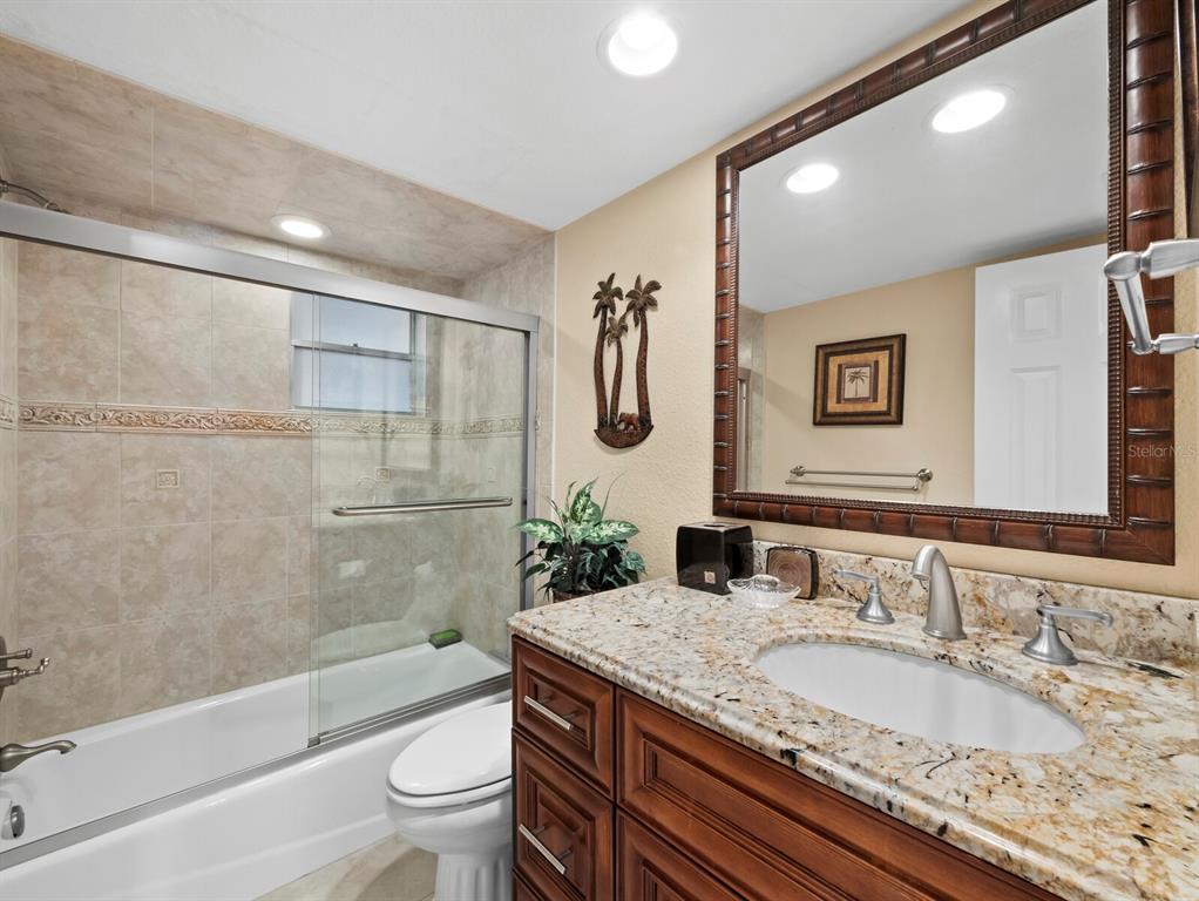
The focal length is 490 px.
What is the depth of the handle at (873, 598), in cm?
82.9
